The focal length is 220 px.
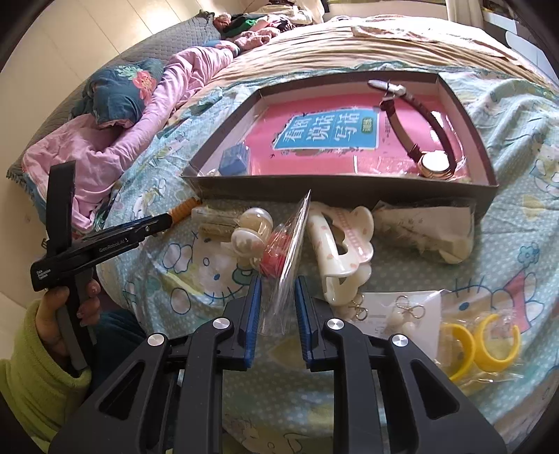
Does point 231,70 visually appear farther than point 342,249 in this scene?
Yes

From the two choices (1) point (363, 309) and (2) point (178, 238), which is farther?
(2) point (178, 238)

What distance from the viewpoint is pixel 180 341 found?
0.067 m

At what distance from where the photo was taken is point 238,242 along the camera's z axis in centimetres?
14.1

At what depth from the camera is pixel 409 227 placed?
11.5cm

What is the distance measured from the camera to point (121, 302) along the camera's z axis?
0.274 metres

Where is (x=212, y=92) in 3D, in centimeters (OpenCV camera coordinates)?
(-19.9, -42.2, 53.9)

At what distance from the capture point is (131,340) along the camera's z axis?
0.193m

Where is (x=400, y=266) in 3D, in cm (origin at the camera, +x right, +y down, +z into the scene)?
(8.2, 2.5, 12.4)

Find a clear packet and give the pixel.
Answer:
[287,258]

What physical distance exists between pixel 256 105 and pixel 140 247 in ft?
0.961

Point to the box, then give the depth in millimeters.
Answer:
[349, 190], 142 millimeters

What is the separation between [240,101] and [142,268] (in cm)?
38.0

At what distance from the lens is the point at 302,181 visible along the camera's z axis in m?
0.154

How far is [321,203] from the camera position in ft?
0.516

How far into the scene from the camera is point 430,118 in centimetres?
11.2

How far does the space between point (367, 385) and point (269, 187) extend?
0.518 ft

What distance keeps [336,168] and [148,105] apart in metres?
0.737
